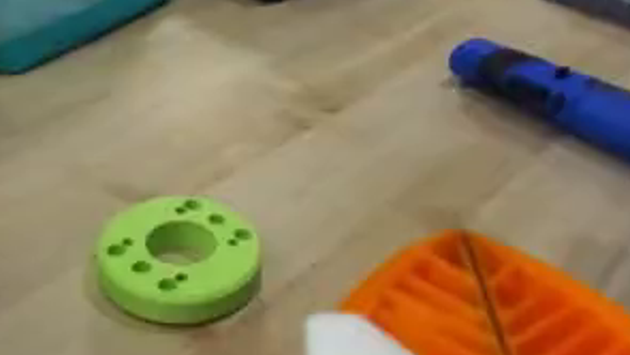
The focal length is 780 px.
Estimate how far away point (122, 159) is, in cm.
51.2
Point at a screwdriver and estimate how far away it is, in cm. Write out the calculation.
Location: (626, 122)
Edges: (583, 139), (607, 84)
Size in pixels = sqrt((607 - 583)^2 + (139 - 84)^2) = 60 px
True size ≈ 4.3 cm
Depth = focal length * true size / size in pixels = 780 * 4.3 / 60 = 55.9 cm
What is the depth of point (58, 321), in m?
0.392
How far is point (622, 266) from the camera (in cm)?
47.0
